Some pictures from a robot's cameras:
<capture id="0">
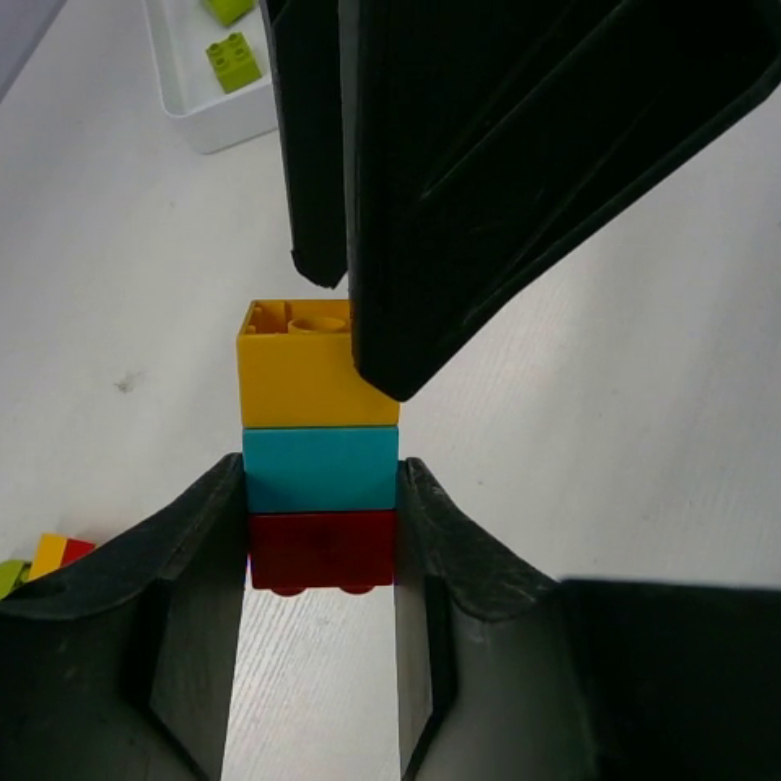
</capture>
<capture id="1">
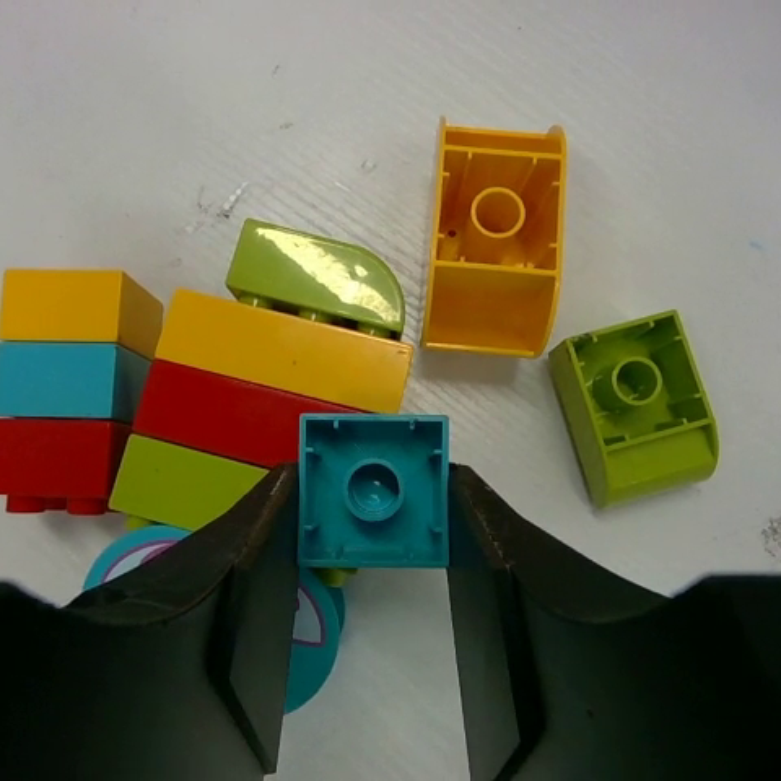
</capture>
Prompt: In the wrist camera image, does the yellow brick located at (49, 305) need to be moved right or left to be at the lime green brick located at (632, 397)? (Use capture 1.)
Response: right

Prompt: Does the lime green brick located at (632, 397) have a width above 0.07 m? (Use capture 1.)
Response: no

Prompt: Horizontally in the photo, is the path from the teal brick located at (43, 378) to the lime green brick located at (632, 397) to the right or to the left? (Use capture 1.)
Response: right

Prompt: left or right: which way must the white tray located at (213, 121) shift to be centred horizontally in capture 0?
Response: right

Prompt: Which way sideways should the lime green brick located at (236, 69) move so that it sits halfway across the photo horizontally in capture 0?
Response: right

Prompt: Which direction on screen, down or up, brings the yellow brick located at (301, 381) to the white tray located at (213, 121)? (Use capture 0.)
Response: up

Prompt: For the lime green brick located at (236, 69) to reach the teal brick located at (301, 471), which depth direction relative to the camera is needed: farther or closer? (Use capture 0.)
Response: closer

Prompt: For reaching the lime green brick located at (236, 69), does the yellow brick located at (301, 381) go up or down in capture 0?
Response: up

